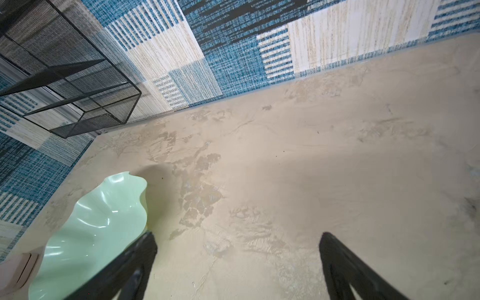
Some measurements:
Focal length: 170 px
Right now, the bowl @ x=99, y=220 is 41.4 cm from the gripper tips.
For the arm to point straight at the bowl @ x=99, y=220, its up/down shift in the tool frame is 20.8 cm down.
